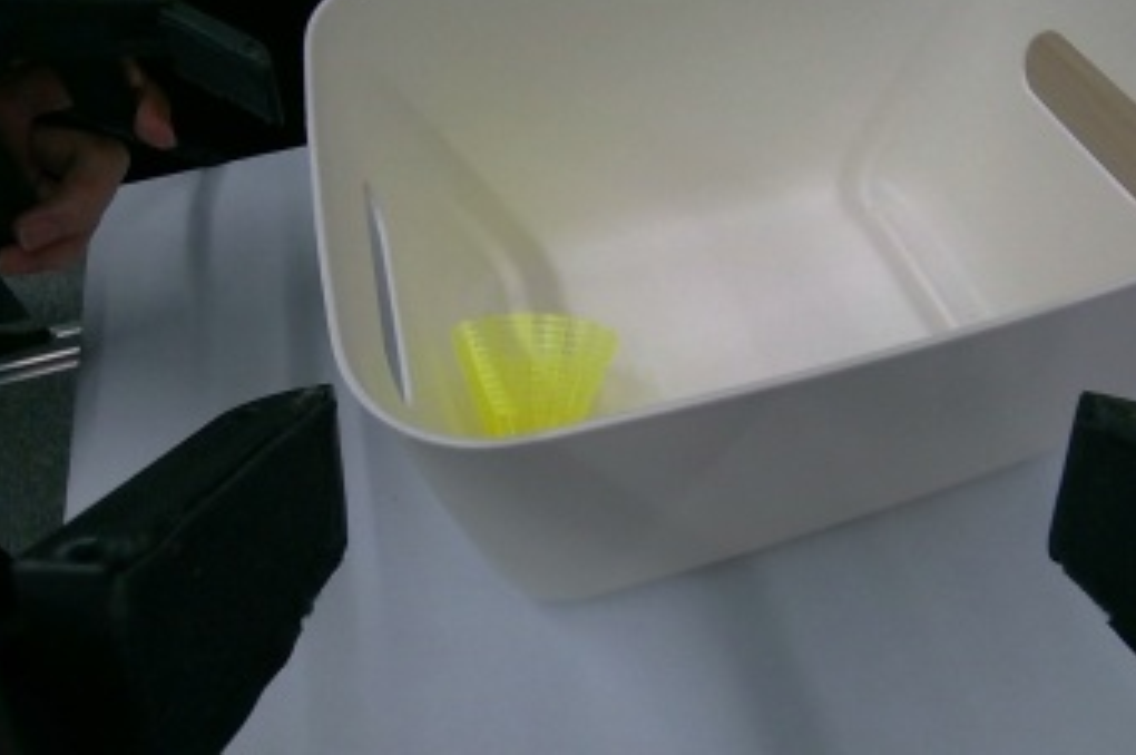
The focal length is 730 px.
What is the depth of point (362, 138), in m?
0.239
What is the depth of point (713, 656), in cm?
25.6
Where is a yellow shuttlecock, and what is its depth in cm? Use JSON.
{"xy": [532, 355], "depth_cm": 28.0}
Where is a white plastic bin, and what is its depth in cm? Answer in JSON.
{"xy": [903, 178], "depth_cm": 35.7}
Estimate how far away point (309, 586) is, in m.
0.076
